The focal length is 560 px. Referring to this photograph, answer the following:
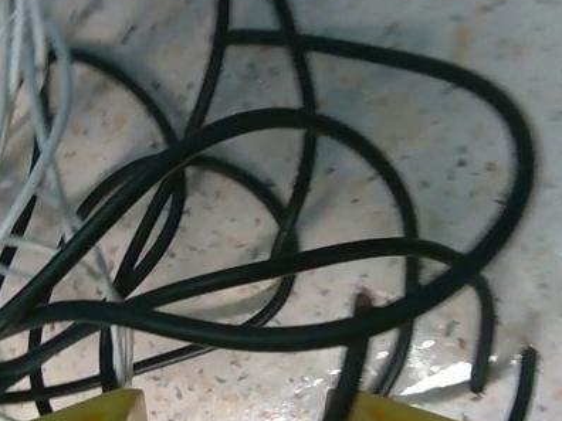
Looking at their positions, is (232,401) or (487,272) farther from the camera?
(232,401)

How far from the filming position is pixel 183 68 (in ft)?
0.40

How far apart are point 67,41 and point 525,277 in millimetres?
114

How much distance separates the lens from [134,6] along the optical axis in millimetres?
122

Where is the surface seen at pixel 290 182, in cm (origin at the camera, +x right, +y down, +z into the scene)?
(0.2, -0.6, 12.4)

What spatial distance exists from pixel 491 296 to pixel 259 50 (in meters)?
0.07

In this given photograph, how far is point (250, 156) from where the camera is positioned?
0.408 ft

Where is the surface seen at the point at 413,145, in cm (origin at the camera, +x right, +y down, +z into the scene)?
(2.7, -1.3, 11.5)

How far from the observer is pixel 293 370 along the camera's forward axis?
13.5 centimetres

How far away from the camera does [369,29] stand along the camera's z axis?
0.367 ft

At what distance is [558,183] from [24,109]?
0.12 meters

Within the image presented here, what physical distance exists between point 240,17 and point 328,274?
0.06m

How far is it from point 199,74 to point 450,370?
0.09 meters

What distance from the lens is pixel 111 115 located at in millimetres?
130

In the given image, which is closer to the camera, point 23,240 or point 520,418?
point 520,418

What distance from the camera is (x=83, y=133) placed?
0.13 meters

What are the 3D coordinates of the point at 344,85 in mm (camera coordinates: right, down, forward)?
(13, -26, 116)

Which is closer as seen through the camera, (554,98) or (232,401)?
(554,98)

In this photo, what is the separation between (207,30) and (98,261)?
6.2cm

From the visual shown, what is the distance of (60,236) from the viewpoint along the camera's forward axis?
0.468 feet

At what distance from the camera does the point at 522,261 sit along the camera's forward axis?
4.57 inches
